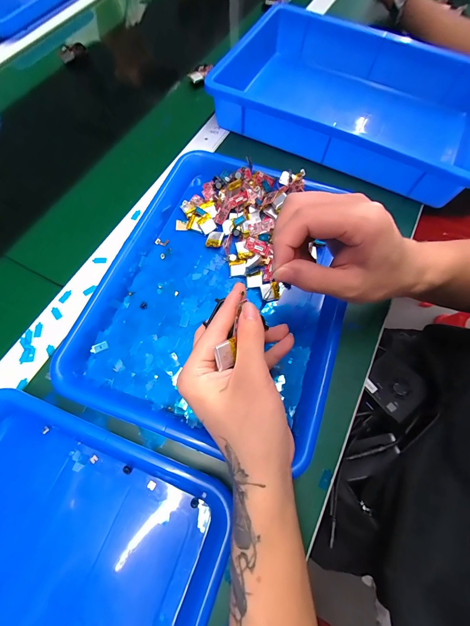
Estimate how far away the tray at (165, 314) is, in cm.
30.5
